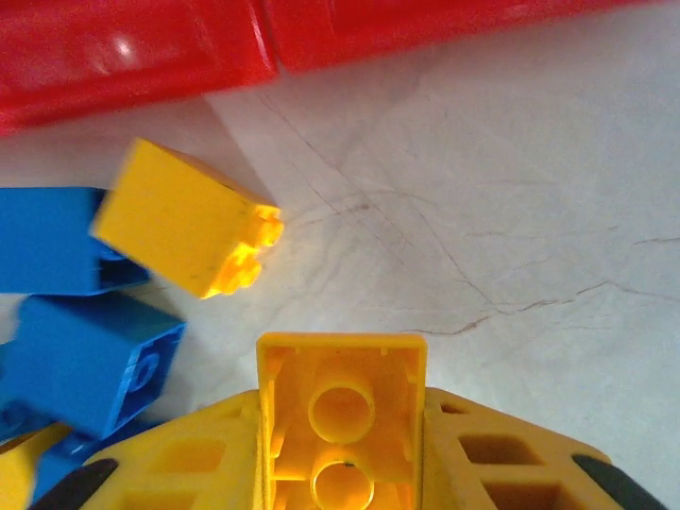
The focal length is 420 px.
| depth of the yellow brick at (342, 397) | 7.8 cm |
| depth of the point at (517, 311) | 14.0 cm |
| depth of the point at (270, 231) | 13.0 cm |
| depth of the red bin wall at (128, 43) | 10.9 cm |
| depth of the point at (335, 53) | 10.8 cm |
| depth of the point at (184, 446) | 7.1 cm |
